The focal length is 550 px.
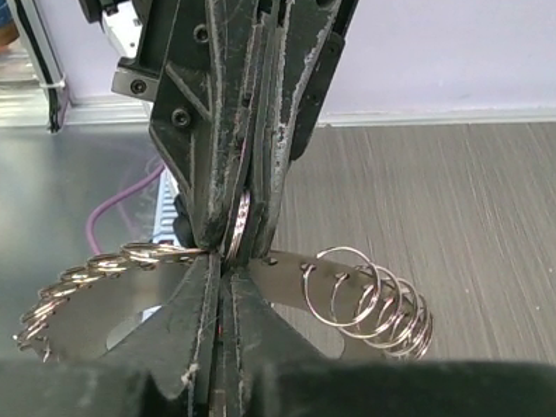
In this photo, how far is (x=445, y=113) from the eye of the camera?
2.736 feet

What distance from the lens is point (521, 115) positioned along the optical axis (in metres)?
0.80

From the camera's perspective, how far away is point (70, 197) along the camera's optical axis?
704 millimetres

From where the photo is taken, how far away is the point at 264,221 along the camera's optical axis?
5.45 inches

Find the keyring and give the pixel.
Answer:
[243,214]

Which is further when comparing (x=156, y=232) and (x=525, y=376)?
(x=156, y=232)

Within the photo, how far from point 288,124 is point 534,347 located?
53.1cm

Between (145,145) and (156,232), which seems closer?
(156,232)

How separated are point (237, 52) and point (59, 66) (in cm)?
70.7

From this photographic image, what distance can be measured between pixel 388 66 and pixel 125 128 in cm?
39.3

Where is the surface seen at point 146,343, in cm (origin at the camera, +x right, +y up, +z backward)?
(-2.1, -2.1, -8.6)

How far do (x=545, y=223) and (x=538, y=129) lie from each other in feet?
0.56

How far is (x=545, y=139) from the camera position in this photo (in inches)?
30.51

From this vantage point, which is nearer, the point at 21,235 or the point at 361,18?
the point at 21,235

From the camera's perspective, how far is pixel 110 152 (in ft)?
2.48

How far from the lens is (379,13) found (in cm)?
74.5

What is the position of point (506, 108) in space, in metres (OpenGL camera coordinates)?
(0.333, 0.147, -0.834)

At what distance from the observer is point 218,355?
0.335ft
